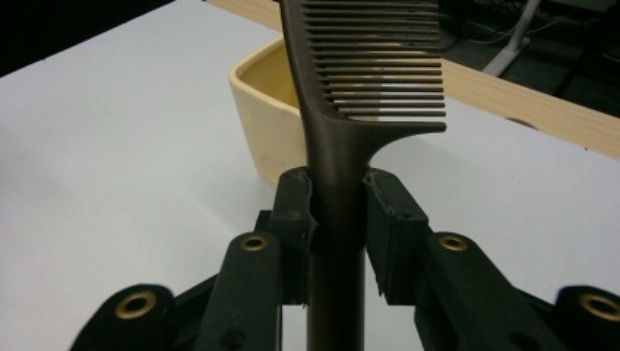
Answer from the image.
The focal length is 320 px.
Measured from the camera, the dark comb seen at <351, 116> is 8.4 centimetres away.
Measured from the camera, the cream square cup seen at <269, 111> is 18.8 centimetres away.
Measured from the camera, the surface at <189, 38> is 45.3 centimetres away.
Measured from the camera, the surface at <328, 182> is 8.8 centimetres away.
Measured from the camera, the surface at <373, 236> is 8.4 centimetres away.
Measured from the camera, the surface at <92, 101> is 37.6 centimetres away.
